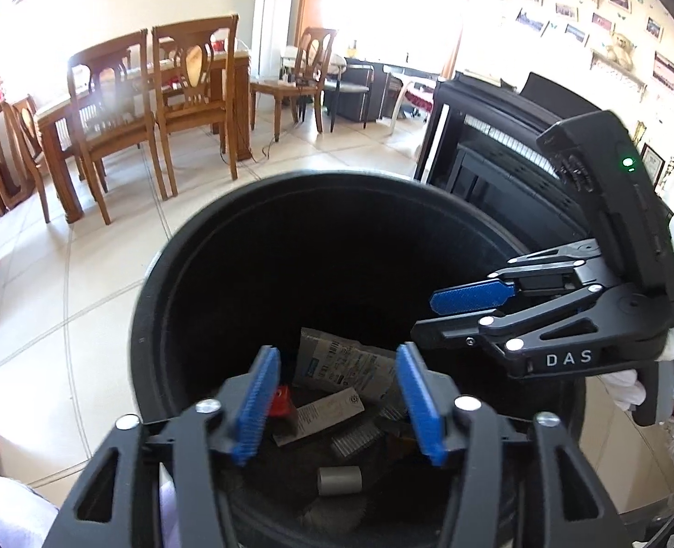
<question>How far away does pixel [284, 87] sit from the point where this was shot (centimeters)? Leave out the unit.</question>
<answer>179.4</answer>
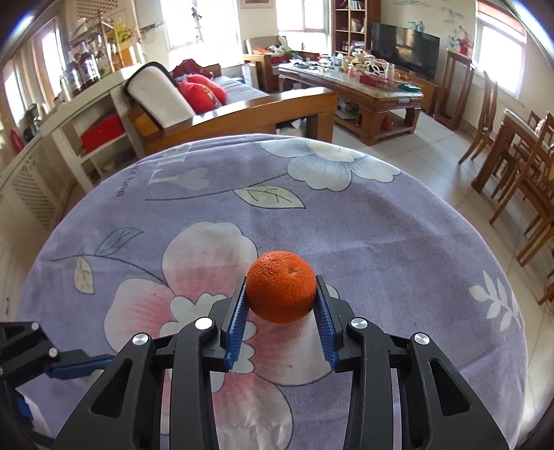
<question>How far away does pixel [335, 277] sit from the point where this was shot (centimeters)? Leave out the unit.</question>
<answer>12.2</answer>
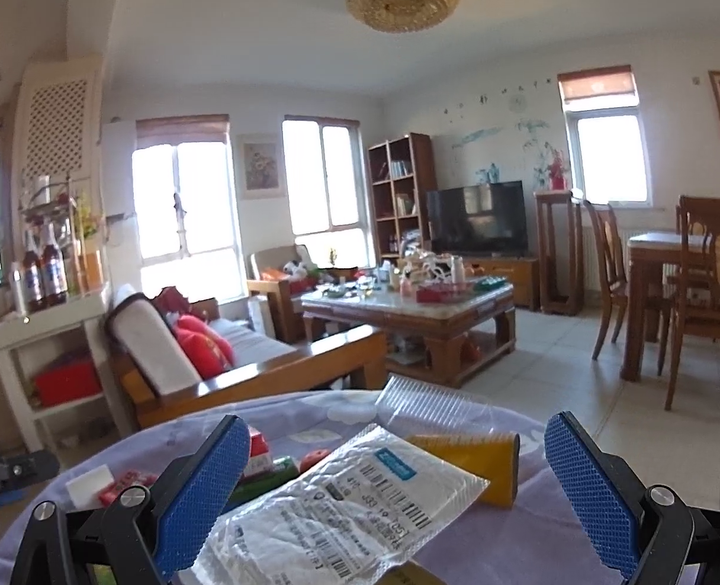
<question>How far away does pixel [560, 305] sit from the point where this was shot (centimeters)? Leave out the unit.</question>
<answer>283.0</answer>
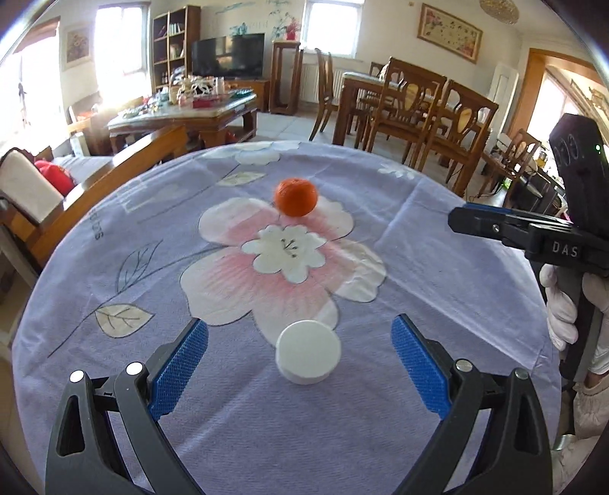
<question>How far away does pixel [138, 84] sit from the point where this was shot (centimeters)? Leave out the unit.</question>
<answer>232.5</answer>
